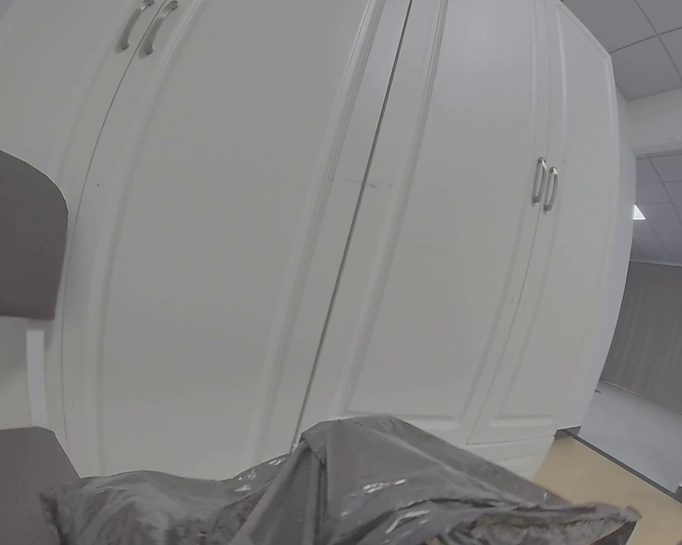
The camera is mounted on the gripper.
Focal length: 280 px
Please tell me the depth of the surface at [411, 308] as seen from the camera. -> Somewhere near 18.1 inches.
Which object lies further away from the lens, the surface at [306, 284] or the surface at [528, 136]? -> The surface at [528, 136] is deeper.
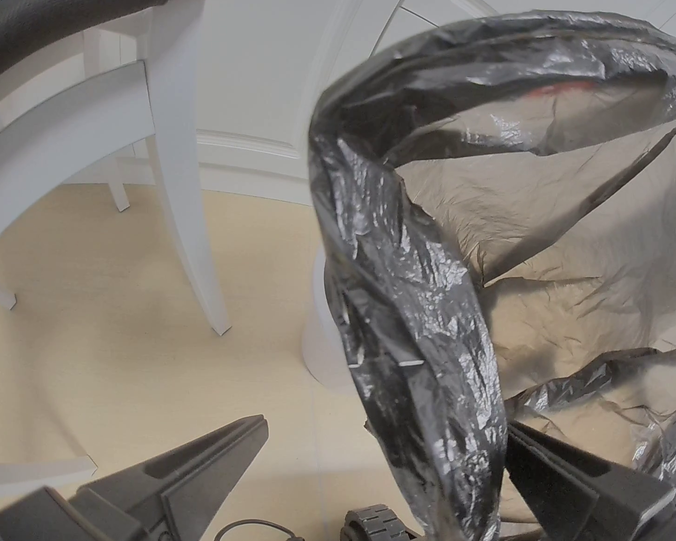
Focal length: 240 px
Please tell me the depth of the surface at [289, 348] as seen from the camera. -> Somewhere near 15.8 inches.
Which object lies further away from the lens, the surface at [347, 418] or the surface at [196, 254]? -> The surface at [347, 418] is deeper.
